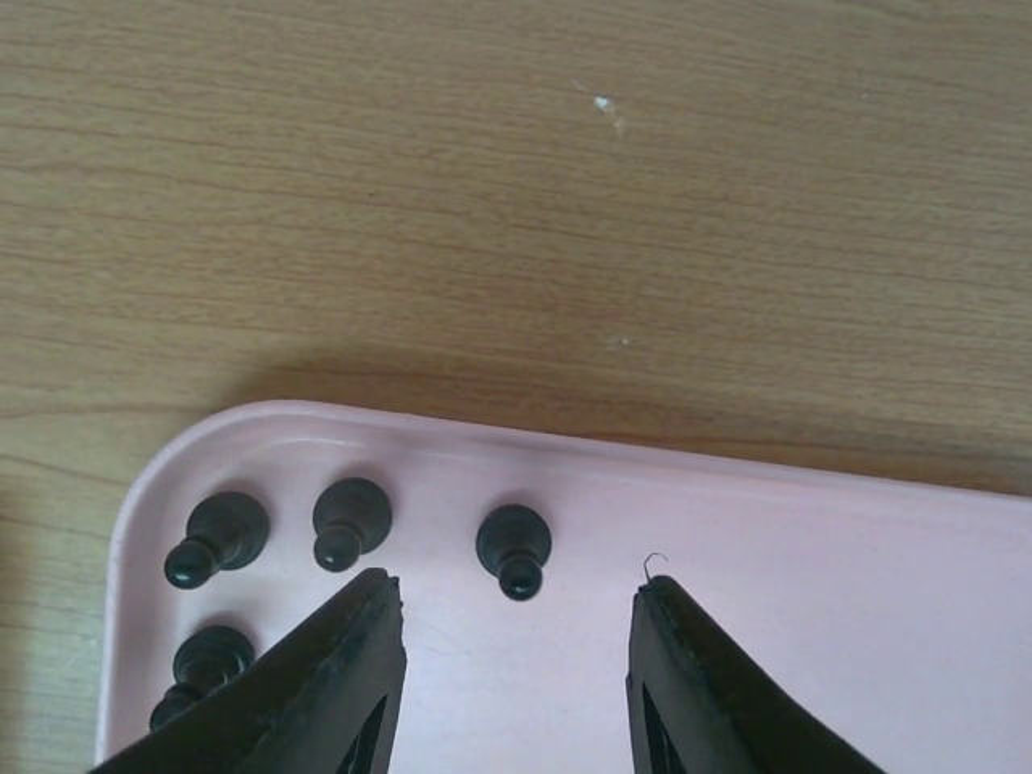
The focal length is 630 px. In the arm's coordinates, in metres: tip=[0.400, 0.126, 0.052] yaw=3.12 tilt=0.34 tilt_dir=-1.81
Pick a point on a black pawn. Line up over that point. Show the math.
Black pawn: at (516, 550)
Going straight down, the gripper lands at: (516, 564)
Error right in the image ≈ 0.000 m
Error up in the image ≈ 0.000 m
Image right, in the arm's axes = (cos(yaw), sin(yaw)) = (cos(3.12), sin(3.12)) = (-1.000, 0.022)
Image up, in the arm's axes = (-sin(yaw), cos(yaw)) = (-0.022, -1.000)
Move = error right × image right + error up × image up = 0.000 × (-1.000, 0.022) + 0.000 × (-0.022, -1.000) = (0.000, 0.000) m
Target = tip + move = (0.400, 0.126) + (0.000, 0.000) = (0.400, 0.126) m
Length of the move = √(0.000² + 0.000²) = 0.000 m
Lined up before moving (within 0.02 m)? 0.000 < 0.02, so yes
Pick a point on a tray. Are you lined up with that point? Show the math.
Tray: at (839, 615)
Going straight down, the gripper lands at: (516, 564)
Error right in the image ≈ 0.075 m
Error up in the image ≈ -0.022 m
Image right, in the arm's axes = (cos(yaw), sin(yaw)) = (cos(3.12), sin(3.12)) = (-1.000, 0.022)
Image up, in the arm's axes = (-sin(yaw), cos(yaw)) = (-0.022, -1.000)
Move = error right × image right + error up × image up = 0.075 × (-1.000, 0.022) + (-0.022) × (-0.022, -1.000) = (-0.075, 0.024) m
Target = tip + move = (0.400, 0.126) + (-0.075, 0.024) = (0.325, 0.150) m
Length of the move = √((-0.075)² + 0.024²) = 0.079 m
Lined up (within 0.02 m)? 0.079 ≥ 0.02, so no
